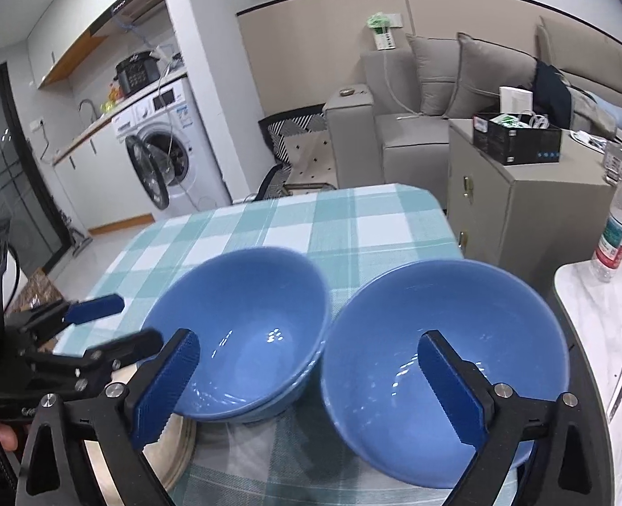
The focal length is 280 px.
i need the depth for the surface at (190,197)
[mm]
1481

I'm trying to tell which is farther from the camera, the surface at (516,206) or the surface at (116,114).
surface at (116,114)

Between the surface at (114,129) and the surface at (488,387), what's closest to the camera?
surface at (488,387)

Determine the distance from the surface at (190,197) to the surface at (371,167). [mm]
1055

What's the straight distance from the surface at (488,387) over to the surface at (114,129)? [mm]
1870

How far is the surface at (371,167) from me, looking through this camera? [mm]
1017

